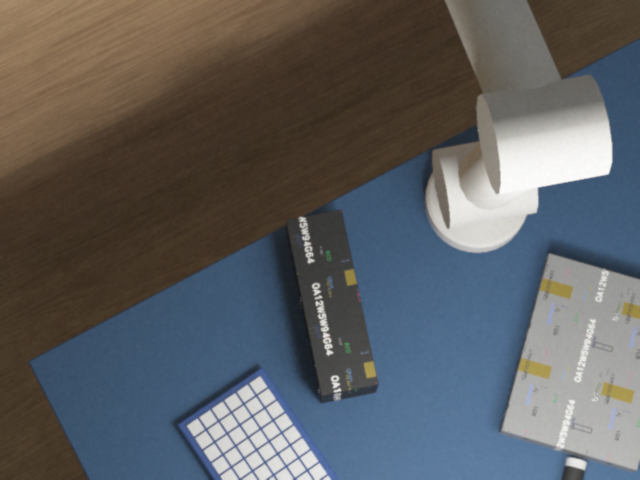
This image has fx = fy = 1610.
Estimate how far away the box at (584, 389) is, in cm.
206.9
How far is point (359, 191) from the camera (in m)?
2.116
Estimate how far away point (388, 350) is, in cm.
206.7
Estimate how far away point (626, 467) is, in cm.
200.5
